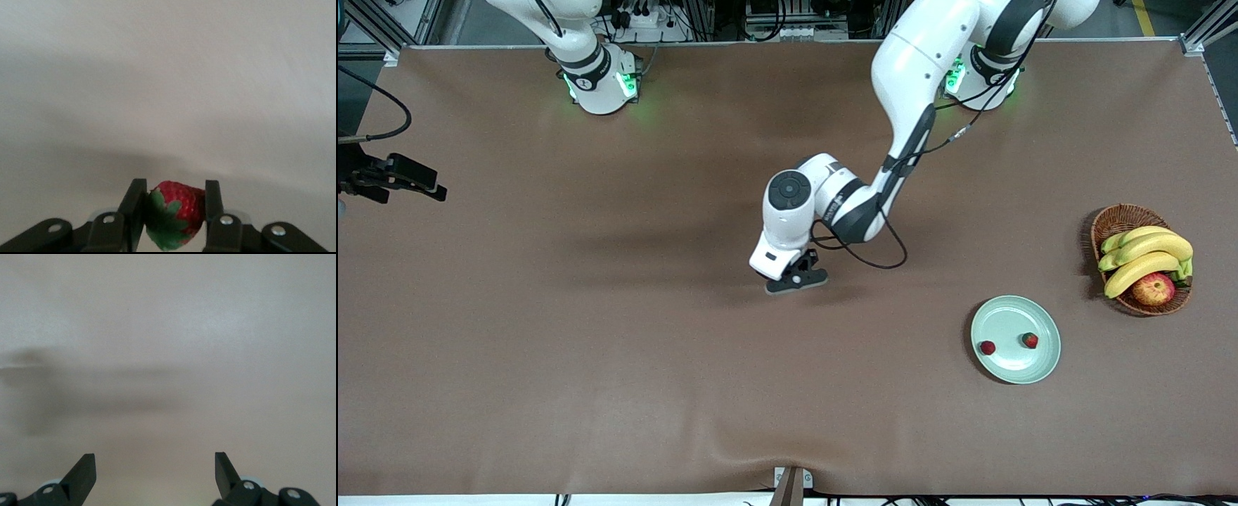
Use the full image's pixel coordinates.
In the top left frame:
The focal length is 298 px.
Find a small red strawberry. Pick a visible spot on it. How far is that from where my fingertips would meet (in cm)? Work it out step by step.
Where the fingertips would meet: at (175, 208), depth ≈ 16.4 cm
Small red strawberry: at (177, 214), depth ≈ 13.8 cm
Forward = object depth − fingertip depth = 13.8 − 16.4 = -2.6 cm
Right of the fingertips ≈ 0.3 cm
Down from the fingertips ≈ -0.7 cm
Distance = √(forward² + right² + down²) = √((-2.6)² + 0.3² + (-0.7)²) = 2.7 cm
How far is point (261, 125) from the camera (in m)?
0.209
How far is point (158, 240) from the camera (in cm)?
14.4
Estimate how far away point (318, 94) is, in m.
0.210
